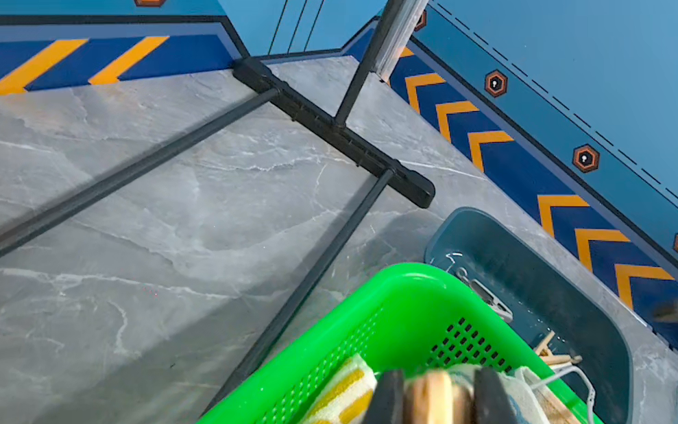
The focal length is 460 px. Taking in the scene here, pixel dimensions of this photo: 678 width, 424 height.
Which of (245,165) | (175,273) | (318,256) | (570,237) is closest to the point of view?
(175,273)

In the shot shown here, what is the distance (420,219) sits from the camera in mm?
608

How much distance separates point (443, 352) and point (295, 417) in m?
0.14

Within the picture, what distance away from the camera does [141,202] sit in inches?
18.51

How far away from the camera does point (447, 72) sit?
82.7 centimetres

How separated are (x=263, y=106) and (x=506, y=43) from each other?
1.379 feet

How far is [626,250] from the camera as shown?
0.71 meters

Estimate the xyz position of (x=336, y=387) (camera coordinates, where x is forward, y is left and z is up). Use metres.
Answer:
(0.341, -0.003, -0.108)

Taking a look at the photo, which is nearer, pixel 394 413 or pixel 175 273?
pixel 394 413

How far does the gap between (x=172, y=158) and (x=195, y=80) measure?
14.8 cm

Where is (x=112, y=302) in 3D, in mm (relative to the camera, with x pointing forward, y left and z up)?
(403, 161, -57)

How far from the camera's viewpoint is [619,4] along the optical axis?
1.955ft

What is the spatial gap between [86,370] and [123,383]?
0.078 ft

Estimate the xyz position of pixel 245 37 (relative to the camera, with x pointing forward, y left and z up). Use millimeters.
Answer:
(647, 123, 226)

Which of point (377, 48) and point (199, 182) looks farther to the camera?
point (377, 48)

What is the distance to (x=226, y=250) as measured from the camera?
1.536 ft

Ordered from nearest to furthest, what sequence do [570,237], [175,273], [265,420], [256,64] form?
[265,420] < [175,273] < [256,64] < [570,237]

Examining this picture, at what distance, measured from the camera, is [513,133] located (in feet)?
2.55

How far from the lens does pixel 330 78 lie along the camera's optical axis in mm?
759

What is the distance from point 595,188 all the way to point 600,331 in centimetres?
28.3

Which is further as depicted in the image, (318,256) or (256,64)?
(256,64)

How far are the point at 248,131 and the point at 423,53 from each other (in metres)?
0.42

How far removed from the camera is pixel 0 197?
0.43m
